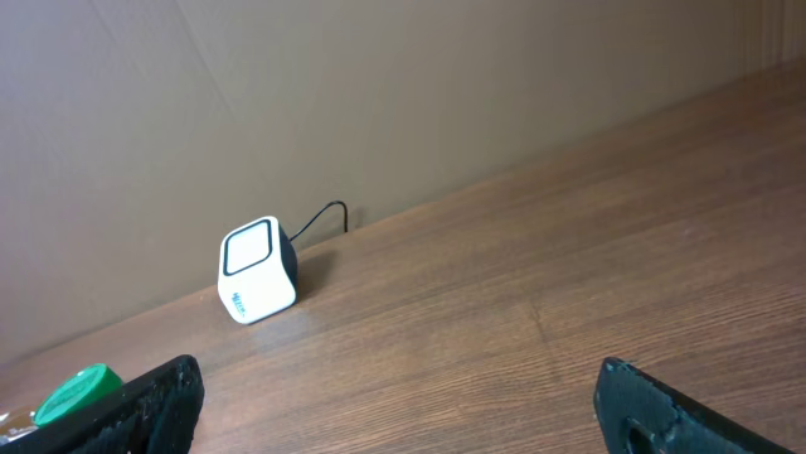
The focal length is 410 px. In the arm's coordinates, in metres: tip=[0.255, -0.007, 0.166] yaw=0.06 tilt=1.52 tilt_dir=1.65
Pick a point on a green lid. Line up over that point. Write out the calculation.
Green lid: pixel (96, 380)
Spot straight below the gripper: below the picture
Gap right in the picture ~ -0.345 m
Gap up in the picture ~ 0.198 m
Picture right, in the arm's axes = (cos(yaw), sin(yaw)) = (cos(0.06), sin(0.06)) = (0.998, 0.060)
Picture up, in the arm's axes = (-sin(yaw), cos(yaw)) = (-0.060, 0.998)
Move = gap right * picture right + gap up * picture up = -0.345 * (0.998, 0.060) + 0.198 * (-0.060, 0.998) = (-0.356, 0.177) m
Target = tip + move = (0.255, -0.007) + (-0.356, 0.177) = (-0.101, 0.170) m
Distance to move = sqrt((-0.356)**2 + 0.177**2) = 0.398 m
Lined up before moving (within 0.02 m)? 0.398 >= 0.02, so no
